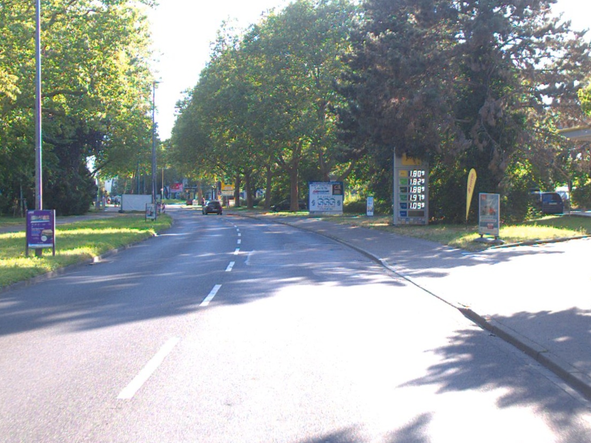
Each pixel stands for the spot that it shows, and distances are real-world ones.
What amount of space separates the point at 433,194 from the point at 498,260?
2273 cm

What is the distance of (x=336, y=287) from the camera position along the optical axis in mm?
15378

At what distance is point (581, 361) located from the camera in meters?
8.03

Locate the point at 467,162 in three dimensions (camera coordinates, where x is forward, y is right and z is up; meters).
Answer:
(38.25, 7.65, 2.51)

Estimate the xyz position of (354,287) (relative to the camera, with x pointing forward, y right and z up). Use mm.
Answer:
(15464, 1048, -1123)

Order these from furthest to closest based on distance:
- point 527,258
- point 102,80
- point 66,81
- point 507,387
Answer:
1. point 102,80
2. point 66,81
3. point 527,258
4. point 507,387

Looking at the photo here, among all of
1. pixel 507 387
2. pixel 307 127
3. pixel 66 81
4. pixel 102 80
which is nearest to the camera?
pixel 507 387

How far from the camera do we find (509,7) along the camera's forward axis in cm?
3490

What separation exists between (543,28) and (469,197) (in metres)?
7.58

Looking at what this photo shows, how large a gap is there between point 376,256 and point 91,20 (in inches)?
996

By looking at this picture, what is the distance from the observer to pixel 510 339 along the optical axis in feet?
32.8

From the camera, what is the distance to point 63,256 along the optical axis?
21769 millimetres

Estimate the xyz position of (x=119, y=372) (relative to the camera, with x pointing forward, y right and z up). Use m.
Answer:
(7.77, -1.55, -1.27)

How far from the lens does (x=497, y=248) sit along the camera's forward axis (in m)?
25.6

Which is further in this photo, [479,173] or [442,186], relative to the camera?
[442,186]

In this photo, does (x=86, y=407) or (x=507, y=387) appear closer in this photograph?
(x=86, y=407)

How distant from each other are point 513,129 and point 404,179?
311 inches

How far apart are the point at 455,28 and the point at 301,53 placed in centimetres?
3228

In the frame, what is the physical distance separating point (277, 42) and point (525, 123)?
136 ft

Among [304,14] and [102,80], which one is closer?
[102,80]

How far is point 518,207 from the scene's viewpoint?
4525 centimetres

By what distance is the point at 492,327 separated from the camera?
1084 cm

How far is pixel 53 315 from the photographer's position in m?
11.9
